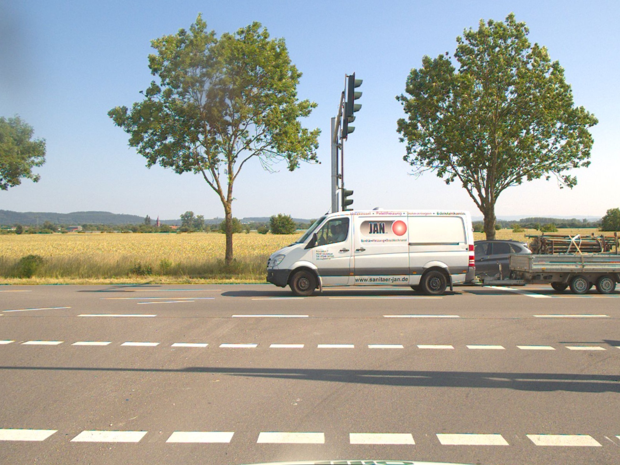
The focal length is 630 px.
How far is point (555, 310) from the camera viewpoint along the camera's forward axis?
43.4 ft

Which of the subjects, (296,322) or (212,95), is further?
(212,95)

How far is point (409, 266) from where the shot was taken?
677 inches

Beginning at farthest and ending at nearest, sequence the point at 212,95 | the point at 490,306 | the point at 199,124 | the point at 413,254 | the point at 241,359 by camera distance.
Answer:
the point at 199,124
the point at 212,95
the point at 413,254
the point at 490,306
the point at 241,359

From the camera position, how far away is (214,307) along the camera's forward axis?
45.6ft

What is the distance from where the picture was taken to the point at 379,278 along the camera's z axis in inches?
675

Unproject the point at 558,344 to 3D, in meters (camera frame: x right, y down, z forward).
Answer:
(3.55, 1.52, 8.83)

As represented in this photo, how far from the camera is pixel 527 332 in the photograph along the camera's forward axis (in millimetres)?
10033

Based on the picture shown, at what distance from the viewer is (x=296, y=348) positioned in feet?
27.9

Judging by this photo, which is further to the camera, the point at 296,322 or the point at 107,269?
the point at 107,269

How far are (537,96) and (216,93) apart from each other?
16.3 m

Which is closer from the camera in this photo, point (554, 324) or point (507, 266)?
point (554, 324)

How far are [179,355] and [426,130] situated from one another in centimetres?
3154

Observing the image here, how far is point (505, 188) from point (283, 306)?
21.8 metres

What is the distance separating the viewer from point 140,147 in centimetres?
3198

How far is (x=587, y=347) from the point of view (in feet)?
28.1

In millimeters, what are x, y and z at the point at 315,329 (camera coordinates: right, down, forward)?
(93, 1523, 10357)

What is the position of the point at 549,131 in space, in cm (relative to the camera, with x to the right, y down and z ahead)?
(1329, -536, 3430)

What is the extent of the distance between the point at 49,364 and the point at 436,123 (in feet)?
92.2

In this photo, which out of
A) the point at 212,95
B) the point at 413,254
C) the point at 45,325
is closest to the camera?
the point at 45,325

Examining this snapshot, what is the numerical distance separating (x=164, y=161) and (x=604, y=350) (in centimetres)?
2942

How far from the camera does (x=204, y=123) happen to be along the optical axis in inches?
1243

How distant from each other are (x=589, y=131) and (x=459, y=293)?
63.9 feet
